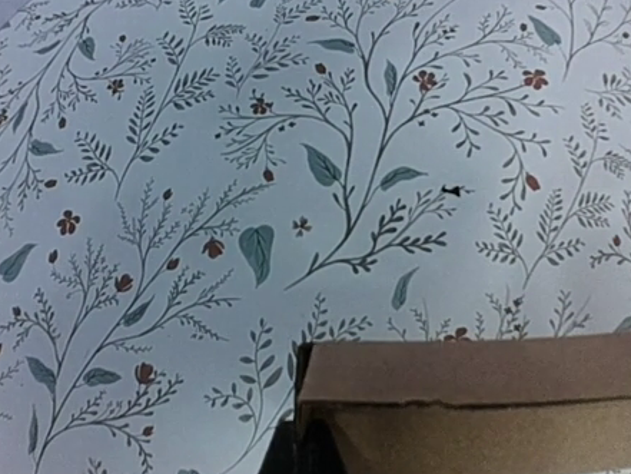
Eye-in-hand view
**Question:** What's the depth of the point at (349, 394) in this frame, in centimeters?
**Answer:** 9.3 cm.

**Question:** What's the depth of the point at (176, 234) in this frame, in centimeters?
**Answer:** 26.9 cm.

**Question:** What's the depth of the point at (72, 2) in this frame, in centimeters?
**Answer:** 36.8 cm.

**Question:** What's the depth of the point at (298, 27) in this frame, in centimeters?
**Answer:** 32.3 cm.

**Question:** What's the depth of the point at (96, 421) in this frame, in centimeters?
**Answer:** 23.1 cm.

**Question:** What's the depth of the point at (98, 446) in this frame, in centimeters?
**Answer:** 22.6 cm.

